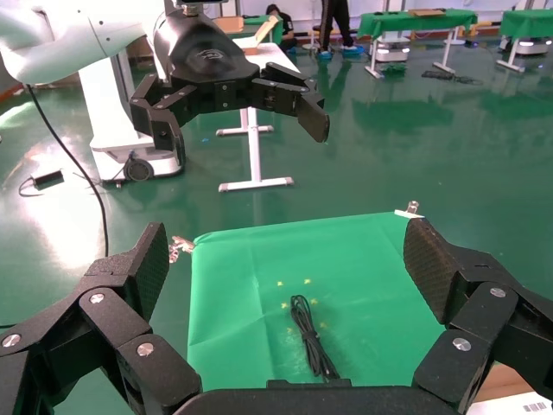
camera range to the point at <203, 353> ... 0.654m
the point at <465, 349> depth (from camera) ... 0.080m
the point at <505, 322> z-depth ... 0.090m
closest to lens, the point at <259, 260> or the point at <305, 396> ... the point at <305, 396>
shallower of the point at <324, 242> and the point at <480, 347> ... the point at <480, 347>
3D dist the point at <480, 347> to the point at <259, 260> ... 0.786m
